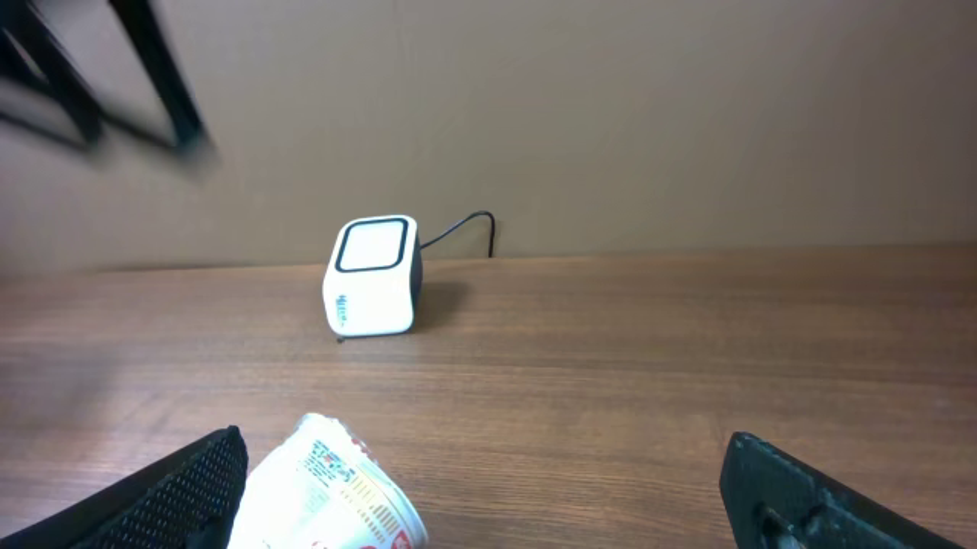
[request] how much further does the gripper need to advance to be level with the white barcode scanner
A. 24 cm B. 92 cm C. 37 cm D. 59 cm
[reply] C
